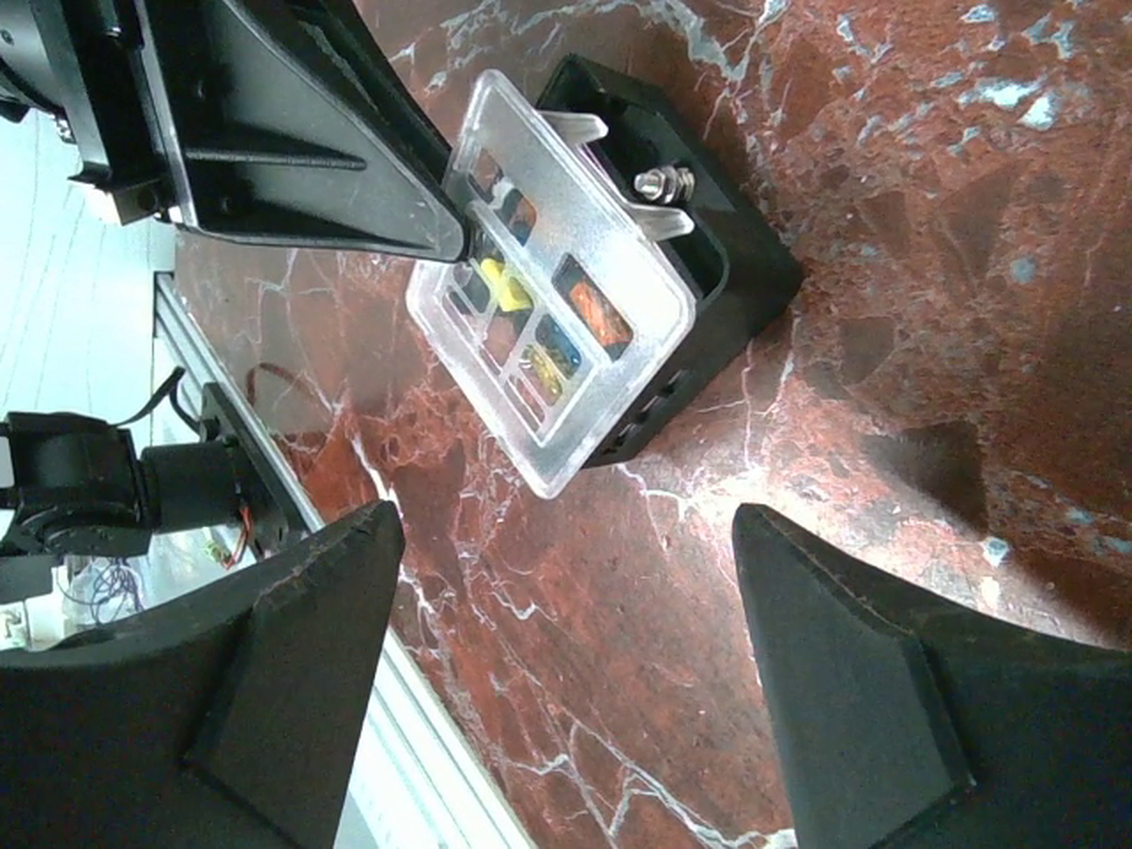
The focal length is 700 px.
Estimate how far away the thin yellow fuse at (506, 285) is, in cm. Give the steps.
Real span ≈ 1.5 cm
Edge pixels: (493, 259), (518, 309)
Apparent span = √((518 − 493)² + (309 − 259)²) = 56 px
Depth = focal length × real span / apparent span = 700 × 1.5 / 56 = 18.8 cm
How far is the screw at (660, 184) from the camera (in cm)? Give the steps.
Real span ≈ 1.5 cm
Edge pixels: (634, 184), (694, 184)
Apparent span = 694 − 634 = 60 px
Depth = focal length × real span / apparent span = 700 × 1.5 / 60 = 17.5 cm
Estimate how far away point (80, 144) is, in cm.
17.8
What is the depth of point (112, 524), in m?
0.42
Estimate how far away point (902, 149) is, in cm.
15.3
